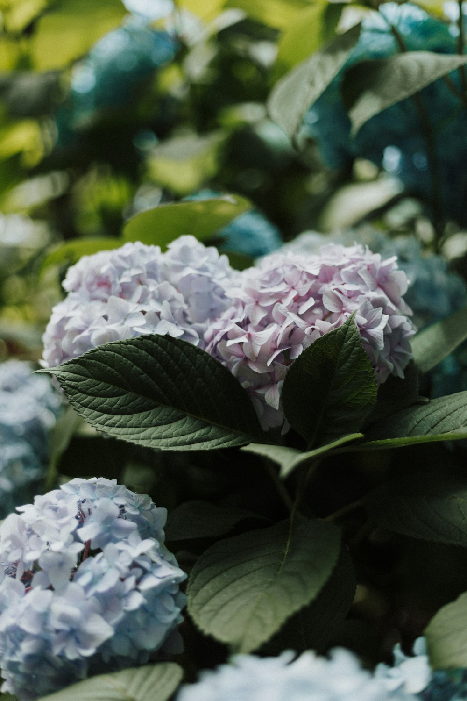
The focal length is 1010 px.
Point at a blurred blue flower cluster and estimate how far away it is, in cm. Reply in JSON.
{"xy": [245, 231], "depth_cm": 94.0}
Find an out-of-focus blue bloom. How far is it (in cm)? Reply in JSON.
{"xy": [113, 73], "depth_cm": 113.7}
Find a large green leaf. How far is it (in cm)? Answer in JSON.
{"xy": [159, 395], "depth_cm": 61.7}
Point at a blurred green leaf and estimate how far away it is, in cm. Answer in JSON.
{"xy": [184, 220], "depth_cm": 76.4}
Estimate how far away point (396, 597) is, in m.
0.692
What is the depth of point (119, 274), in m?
0.665
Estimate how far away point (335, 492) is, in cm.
70.1
